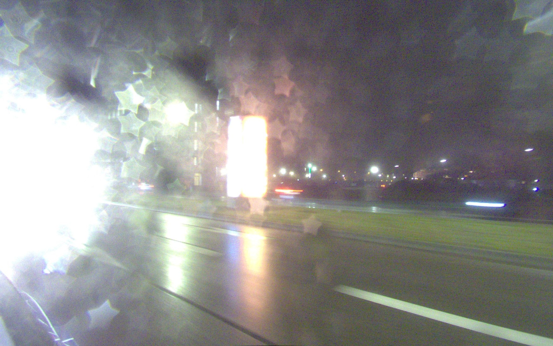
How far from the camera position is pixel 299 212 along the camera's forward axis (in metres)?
10.9

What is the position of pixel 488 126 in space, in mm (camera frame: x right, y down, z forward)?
(14399, -2950, 19177)

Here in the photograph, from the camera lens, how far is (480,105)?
18.9m

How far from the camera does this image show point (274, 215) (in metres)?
10.1

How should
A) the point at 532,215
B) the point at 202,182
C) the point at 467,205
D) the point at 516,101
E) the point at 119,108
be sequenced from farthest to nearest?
1. the point at 119,108
2. the point at 202,182
3. the point at 467,205
4. the point at 516,101
5. the point at 532,215

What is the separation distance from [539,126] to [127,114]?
74.4m

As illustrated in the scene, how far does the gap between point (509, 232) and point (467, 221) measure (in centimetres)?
203

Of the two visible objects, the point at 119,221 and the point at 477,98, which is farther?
the point at 477,98

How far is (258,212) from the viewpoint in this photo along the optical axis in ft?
39.4

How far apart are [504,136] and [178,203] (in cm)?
2053

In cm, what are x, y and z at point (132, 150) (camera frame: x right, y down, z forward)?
(-3266, -495, 6734)

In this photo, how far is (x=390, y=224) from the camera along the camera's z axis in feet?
27.3

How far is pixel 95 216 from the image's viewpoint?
38.4 feet

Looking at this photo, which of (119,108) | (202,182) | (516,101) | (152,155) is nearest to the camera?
(516,101)

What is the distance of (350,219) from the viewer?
29.8ft

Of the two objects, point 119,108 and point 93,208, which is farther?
point 119,108

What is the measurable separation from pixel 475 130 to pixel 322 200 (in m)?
11.6

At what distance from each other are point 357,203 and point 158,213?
1459cm

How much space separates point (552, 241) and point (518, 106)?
50.2 feet

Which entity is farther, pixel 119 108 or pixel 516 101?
pixel 119 108

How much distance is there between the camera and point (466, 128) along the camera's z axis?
65.1 ft

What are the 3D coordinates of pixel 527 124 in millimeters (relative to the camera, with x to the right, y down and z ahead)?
(15141, -2761, 17027)

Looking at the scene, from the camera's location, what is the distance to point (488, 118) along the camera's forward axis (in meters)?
18.1
